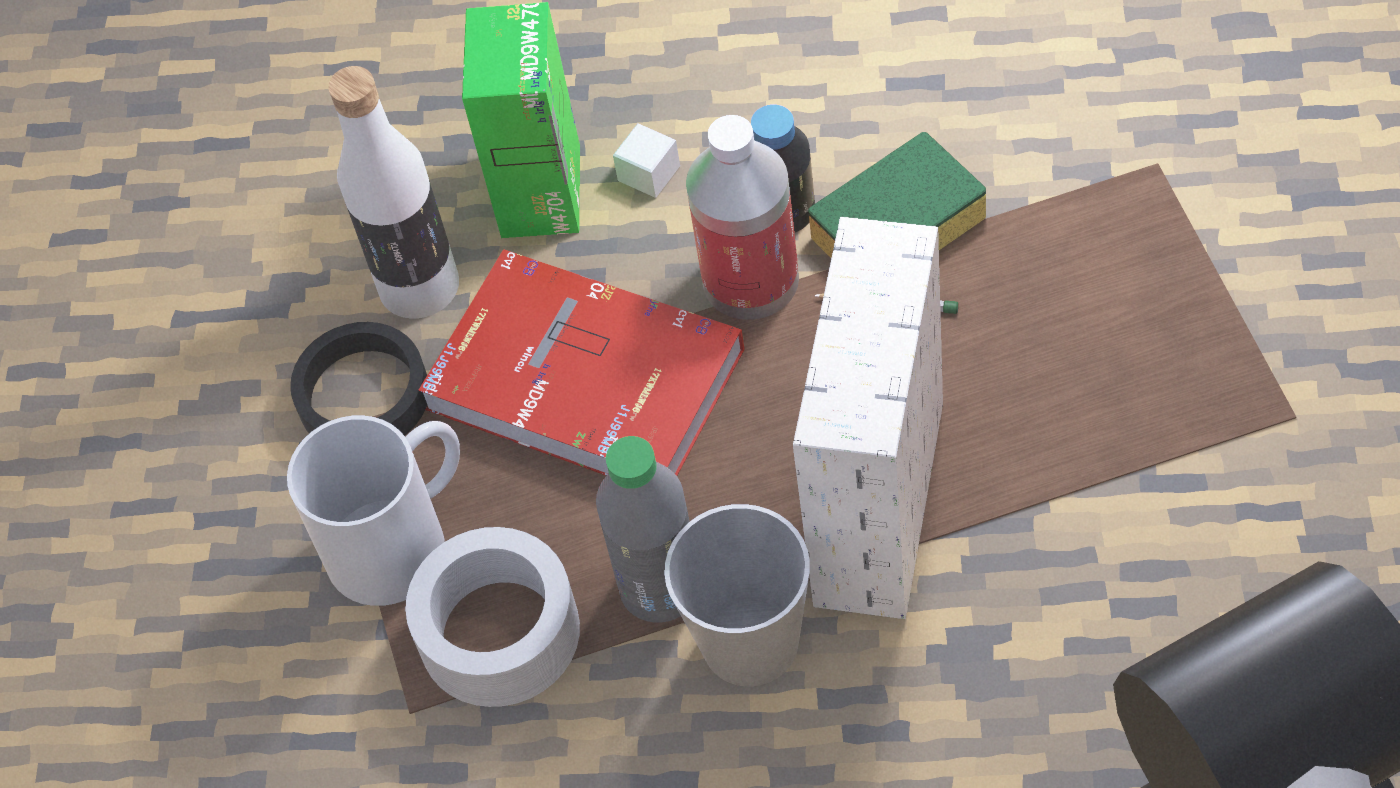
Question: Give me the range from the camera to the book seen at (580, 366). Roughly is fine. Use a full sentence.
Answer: The distance between the lens and the book seen at (580, 366) is 1.7 metres.

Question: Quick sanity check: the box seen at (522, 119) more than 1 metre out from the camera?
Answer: Yes

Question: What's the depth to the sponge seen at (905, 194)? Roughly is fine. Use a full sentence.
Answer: From the viewpoint of this photo, the sponge seen at (905, 194) is 1.8 metres away.

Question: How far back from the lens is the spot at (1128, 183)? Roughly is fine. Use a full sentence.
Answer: In camera coordinates, the spot at (1128, 183) has a depth of 1.8 metres.

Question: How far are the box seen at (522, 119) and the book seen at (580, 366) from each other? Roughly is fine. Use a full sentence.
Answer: The estimated distance from the book seen at (580, 366) to the box seen at (522, 119) is 0.2 metres.

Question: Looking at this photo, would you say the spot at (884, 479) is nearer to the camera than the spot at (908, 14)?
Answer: Yes

